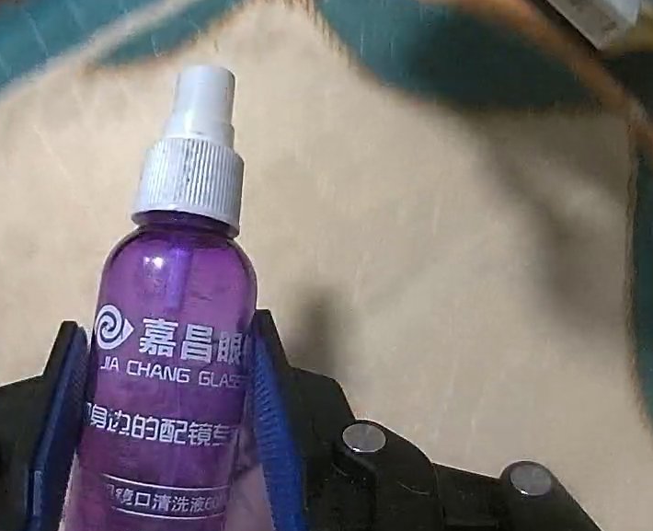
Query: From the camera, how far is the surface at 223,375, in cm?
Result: 10.3 centimeters
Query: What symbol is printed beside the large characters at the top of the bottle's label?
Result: There is a white spiral swirl that comes to a point on its right side.
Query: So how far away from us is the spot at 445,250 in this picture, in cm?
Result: 20.0 centimeters
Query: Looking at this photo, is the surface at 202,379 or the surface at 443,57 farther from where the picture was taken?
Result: The surface at 443,57
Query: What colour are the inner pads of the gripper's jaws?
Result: Dark blue
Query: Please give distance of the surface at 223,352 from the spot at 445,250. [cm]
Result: 11.6 centimeters
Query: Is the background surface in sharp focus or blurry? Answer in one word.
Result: Blurry
